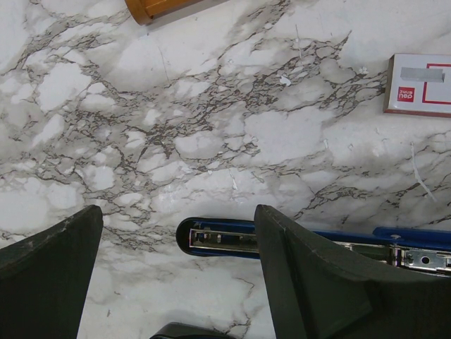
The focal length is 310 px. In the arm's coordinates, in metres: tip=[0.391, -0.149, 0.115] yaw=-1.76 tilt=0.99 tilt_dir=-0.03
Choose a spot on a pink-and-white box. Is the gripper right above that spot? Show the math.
Pink-and-white box: pixel (437, 84)
Going straight down, the gripper lands at: (214, 208)
Gap right in the image ≈ 0.154 m
Gap up in the image ≈ 0.081 m
Image right, in the arm's axes = (cos(yaw), sin(yaw)) = (cos(-1.76), sin(-1.76)) = (-0.188, -0.982)
Image up, in the arm's axes = (-sin(yaw), cos(yaw)) = (0.982, -0.188)
Move = gap right × image right + gap up × image up = 0.154 × (-0.188, -0.982) + 0.081 × (0.982, -0.188) = (0.051, -0.166) m
Target = tip + move = (0.391, -0.149) + (0.051, -0.166) = (0.442, -0.315) m
Distance to move = √(0.051² + (-0.166)²) = 0.174 m
Lined up (within 0.02 m)? 0.174 ≥ 0.02, so no
